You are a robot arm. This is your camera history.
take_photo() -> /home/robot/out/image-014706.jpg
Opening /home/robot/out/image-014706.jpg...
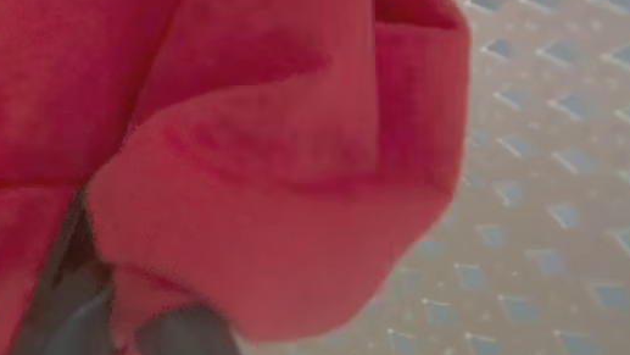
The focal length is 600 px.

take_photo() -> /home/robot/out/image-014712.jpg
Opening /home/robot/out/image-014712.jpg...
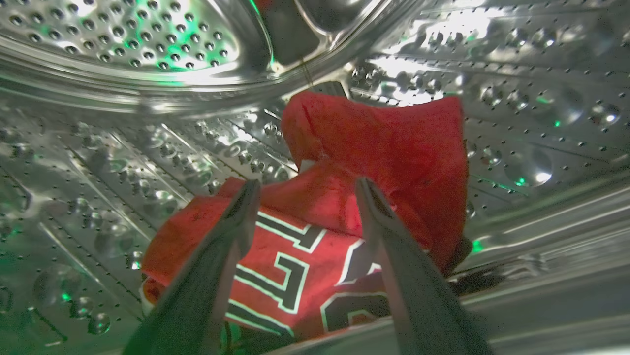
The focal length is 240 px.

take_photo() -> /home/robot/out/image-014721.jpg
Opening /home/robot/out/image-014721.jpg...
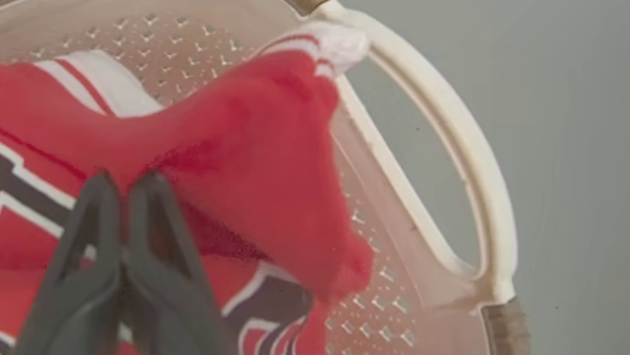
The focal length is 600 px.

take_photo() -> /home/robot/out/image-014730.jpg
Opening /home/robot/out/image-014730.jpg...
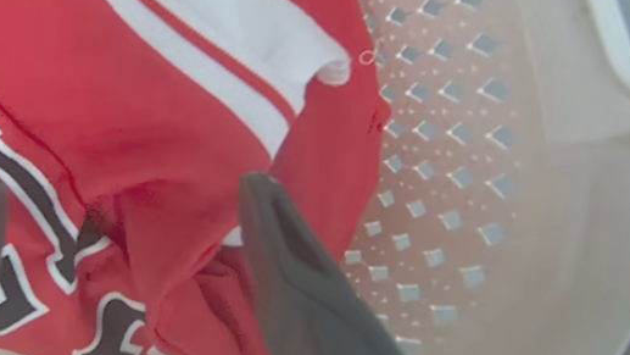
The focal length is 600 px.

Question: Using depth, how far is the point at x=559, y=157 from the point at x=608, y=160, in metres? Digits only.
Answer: 0.015

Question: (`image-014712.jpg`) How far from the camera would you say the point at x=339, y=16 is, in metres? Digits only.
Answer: 0.284

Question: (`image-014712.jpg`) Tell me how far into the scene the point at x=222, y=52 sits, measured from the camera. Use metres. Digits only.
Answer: 0.273

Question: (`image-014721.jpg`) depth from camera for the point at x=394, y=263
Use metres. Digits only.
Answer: 0.279

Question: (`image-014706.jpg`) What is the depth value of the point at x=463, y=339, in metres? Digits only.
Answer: 0.171

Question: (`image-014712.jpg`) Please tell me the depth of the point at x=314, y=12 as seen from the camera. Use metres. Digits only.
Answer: 0.275

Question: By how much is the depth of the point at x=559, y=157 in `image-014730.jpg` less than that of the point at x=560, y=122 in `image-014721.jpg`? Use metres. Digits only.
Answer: 0.238

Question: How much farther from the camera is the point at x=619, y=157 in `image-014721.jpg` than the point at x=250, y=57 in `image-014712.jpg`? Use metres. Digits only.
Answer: 0.150

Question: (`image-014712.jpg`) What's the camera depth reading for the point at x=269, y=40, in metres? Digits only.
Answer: 0.283

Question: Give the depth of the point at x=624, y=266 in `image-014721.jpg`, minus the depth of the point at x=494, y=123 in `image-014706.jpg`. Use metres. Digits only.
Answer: 0.249

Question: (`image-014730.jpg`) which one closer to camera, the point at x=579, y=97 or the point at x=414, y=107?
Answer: point at x=579, y=97

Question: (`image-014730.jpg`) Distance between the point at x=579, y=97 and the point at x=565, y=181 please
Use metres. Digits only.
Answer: 0.023

